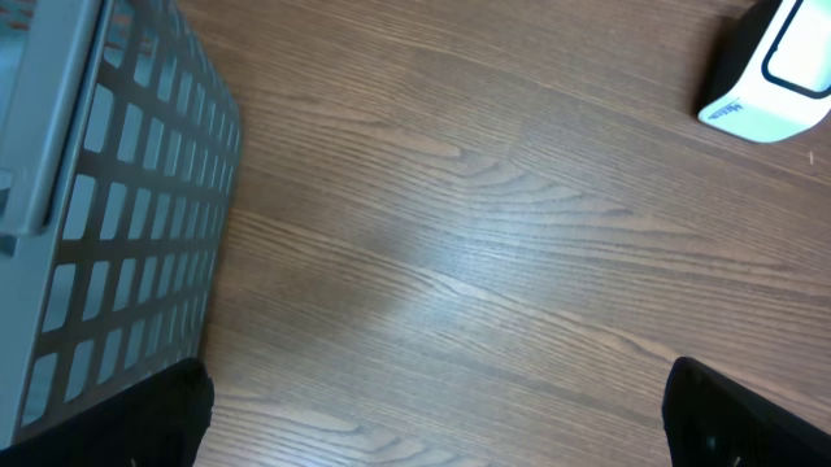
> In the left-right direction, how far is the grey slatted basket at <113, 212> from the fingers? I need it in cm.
13.1 left
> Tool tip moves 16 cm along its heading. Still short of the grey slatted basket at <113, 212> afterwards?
No.
